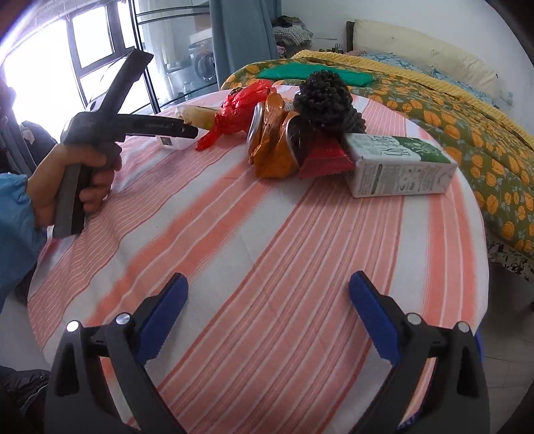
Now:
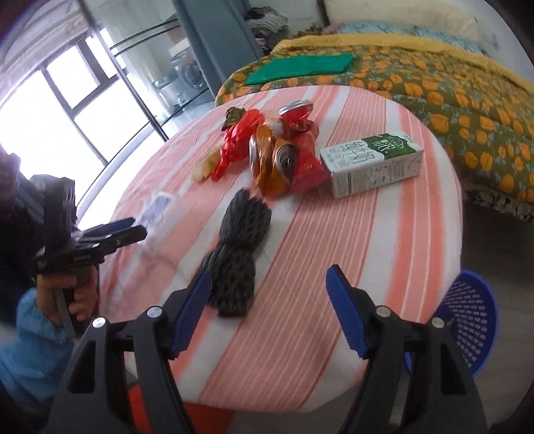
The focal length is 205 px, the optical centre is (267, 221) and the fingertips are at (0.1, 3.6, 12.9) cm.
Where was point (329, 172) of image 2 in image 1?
[354, 160]
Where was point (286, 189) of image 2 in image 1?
[292, 172]
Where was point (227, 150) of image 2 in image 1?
[223, 116]
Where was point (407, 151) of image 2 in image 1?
[442, 160]
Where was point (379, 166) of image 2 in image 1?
[414, 167]
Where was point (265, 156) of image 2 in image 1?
[271, 125]
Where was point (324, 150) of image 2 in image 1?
[348, 135]
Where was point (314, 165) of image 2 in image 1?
[334, 150]
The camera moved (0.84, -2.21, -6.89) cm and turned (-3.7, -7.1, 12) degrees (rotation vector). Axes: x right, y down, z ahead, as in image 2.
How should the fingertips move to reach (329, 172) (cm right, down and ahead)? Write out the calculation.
In image 1: (354, 160)
Lens distortion: too large to triangulate
Estimated depth ≈ 19.7 cm
Right of the camera ≈ 6.3 cm
Down from the camera ≈ -4.9 cm
Offset = (right, down, depth) - fingertips = (6.3, -4.9, 19.7) - (0.1, 3.6, 12.9) = (6.2, -8.5, 6.8) cm
Is that point where the fingertips would close? no
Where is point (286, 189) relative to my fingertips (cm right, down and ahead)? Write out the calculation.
In image 1: (292, 172)
Lens distortion: small
Corrected for the turn = (292, 172) rotated by (3.7, 7.1, -12) degrees = (306, 150)
Parallax in y = 150 - 189 = -39 px
Pixels from centre = 150 - 221 = -71 px
Depth = (focal length * move down - pixels from centre * move ahead) / parallax = (205 * (-2.21) - (-71) * (-6.89)) / (-39) = (-453.05 - 489.19) / (-39) = -942.24 / (-39) = 24.2 cm
Right of the camera = (x - centre x) * depth / focal length = (286 - 267) * 24.2 / 205 = 2.2 cm
Down from the camera = (y - centre y) * depth / focal length = (189 - 221) * 24.2 / 205 = -3.8 cm
Offset = (right, down, depth) - fingertips = (2.2, -3.8, 24.2) - (0.1, 3.6, 12.9) = (2.1, -7.4, 11.3) cm
Is that point where the fingertips would close? no
